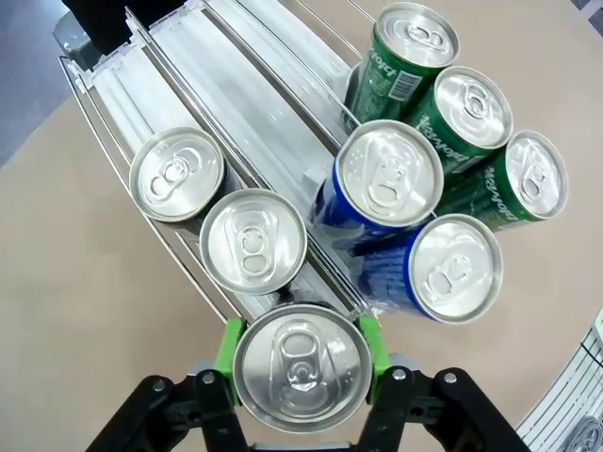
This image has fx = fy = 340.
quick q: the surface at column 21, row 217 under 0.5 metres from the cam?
yep

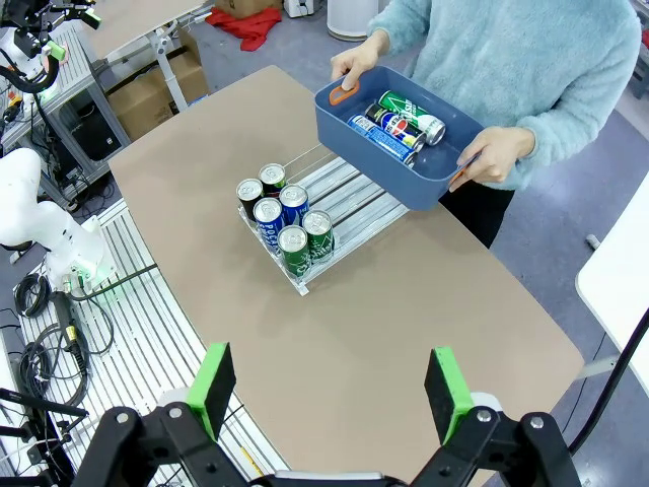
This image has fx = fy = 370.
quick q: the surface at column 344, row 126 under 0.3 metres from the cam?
nope

